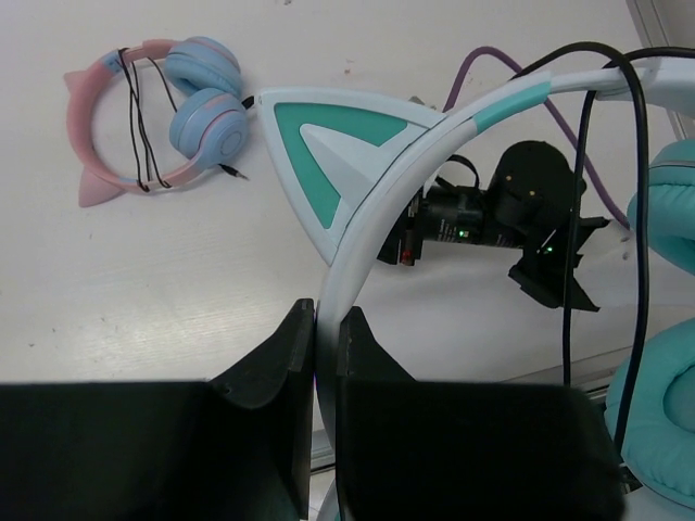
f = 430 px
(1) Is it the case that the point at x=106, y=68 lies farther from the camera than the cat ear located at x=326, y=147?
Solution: yes
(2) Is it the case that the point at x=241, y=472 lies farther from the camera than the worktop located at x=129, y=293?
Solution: no
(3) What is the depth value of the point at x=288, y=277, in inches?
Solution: 19.9 inches
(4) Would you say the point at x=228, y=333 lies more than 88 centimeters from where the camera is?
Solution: no
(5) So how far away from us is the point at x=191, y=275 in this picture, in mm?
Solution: 490 millimeters
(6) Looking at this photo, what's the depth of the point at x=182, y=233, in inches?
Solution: 19.6 inches
